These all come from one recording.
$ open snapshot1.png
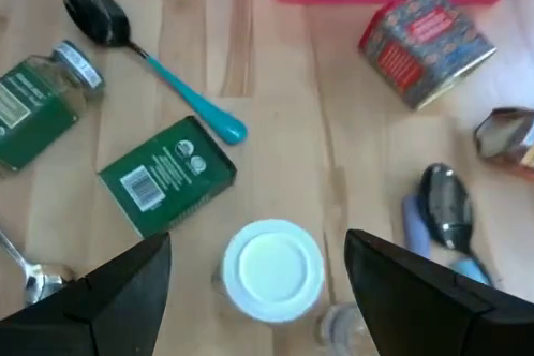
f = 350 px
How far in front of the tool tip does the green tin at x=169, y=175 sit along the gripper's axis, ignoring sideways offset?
5.3 inches
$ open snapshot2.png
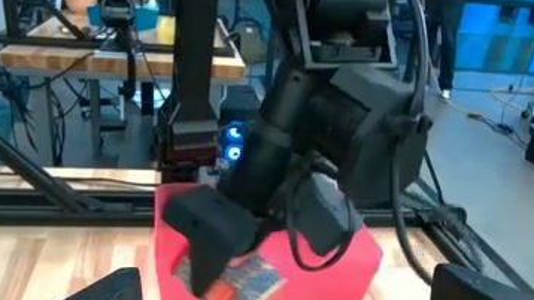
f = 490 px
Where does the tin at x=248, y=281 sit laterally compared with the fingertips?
0.6 inches to the left
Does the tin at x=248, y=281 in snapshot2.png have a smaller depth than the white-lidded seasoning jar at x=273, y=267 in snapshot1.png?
no
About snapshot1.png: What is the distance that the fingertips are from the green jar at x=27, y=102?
8.5 inches
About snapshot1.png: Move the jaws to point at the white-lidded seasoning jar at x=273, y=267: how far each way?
0.3 inches to the right, 1.2 inches down
